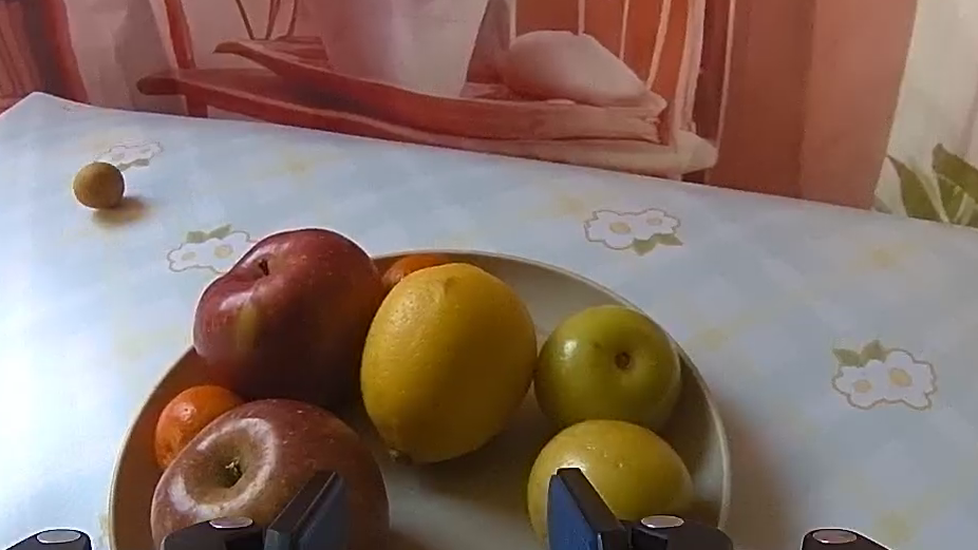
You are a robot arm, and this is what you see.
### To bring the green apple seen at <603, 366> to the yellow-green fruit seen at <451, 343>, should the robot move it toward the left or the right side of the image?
Left.

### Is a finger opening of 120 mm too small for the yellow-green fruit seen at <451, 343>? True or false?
False.

